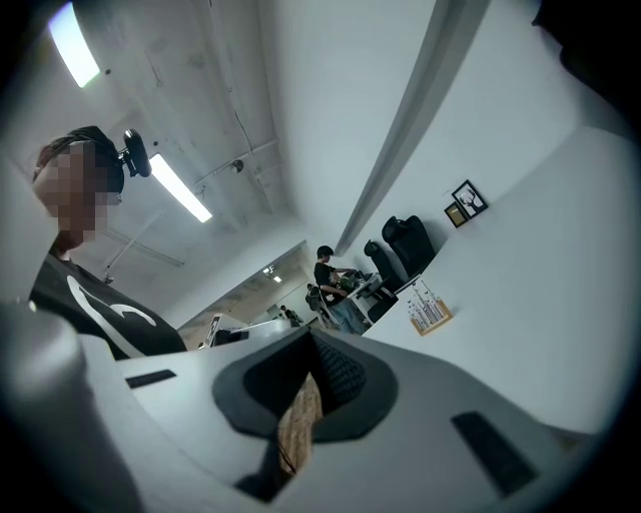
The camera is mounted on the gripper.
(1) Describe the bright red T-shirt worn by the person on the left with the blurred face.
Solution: The shirt is not bright red; it is black or dark with a white curved design.
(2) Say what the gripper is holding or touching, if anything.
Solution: It's not clear, but a brown, wood-patterned piece is visible at the dark opening in the middle of the gripper.
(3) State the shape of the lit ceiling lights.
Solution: Long and rectangular
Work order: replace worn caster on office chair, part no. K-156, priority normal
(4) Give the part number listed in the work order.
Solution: The part number listed is K-156.
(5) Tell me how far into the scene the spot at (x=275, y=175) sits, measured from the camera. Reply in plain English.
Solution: It's roughly 2385 mm from the lens.
